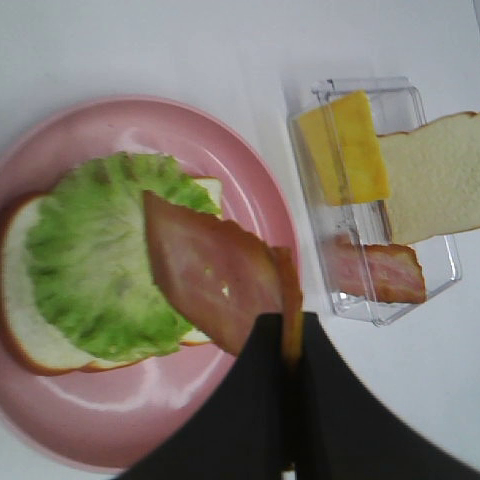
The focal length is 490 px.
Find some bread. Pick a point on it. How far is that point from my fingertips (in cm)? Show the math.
Where the fingertips would meet: at (281, 347), depth ≈ 12.1 cm
Bread: at (465, 172), depth ≈ 42.5 cm
Ahead = object depth - fingertip depth = 42.5 - 12.1 = 30.4 cm
Right of the fingertips ≈ 15.7 cm
Down from the fingertips ≈ -7.1 cm
Distance = √(ahead² + right² + down²) = √(30.4² + 15.7² + (-7.1)²) = 34.9 cm
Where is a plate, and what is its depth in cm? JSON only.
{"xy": [98, 422], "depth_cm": 26.9}
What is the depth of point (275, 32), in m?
0.418
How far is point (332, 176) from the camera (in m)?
0.383
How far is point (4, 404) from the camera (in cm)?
23.3
